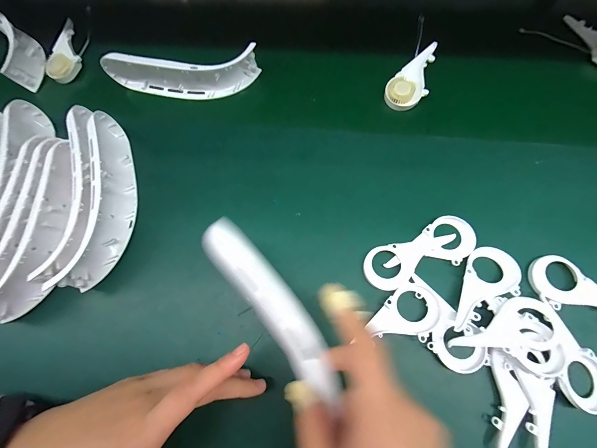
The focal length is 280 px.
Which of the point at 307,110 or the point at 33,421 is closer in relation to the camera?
the point at 33,421

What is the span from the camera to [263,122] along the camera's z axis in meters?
0.353

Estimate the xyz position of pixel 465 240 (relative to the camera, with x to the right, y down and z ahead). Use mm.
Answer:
(170, 16, 287)

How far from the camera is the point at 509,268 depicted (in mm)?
274

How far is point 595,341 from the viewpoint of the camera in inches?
10.08

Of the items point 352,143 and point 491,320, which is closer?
point 491,320

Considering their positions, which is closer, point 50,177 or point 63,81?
point 50,177

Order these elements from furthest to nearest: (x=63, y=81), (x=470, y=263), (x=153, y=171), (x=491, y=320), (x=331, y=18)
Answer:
(x=331, y=18) → (x=63, y=81) → (x=153, y=171) → (x=470, y=263) → (x=491, y=320)

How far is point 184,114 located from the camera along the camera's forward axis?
0.380 metres

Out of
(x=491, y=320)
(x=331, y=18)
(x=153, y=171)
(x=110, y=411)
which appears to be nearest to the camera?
(x=110, y=411)

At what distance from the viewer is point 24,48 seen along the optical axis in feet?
1.305

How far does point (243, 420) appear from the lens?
0.896ft

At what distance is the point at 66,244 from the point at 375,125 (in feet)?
1.185

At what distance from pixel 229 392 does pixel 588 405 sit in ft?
0.984

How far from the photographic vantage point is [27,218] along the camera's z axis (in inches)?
11.08

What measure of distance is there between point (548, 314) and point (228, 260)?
0.946 feet

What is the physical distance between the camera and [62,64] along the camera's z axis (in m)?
0.398

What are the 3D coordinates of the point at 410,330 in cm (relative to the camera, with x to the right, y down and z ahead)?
(10.3, 9.8, 26.0)

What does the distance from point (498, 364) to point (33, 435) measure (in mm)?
357

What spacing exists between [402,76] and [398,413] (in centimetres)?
36.5

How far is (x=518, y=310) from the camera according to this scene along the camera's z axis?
0.252 metres

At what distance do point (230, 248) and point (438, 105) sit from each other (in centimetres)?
32.2

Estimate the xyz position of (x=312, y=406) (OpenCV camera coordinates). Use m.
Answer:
(0.009, 0.117, 0.180)
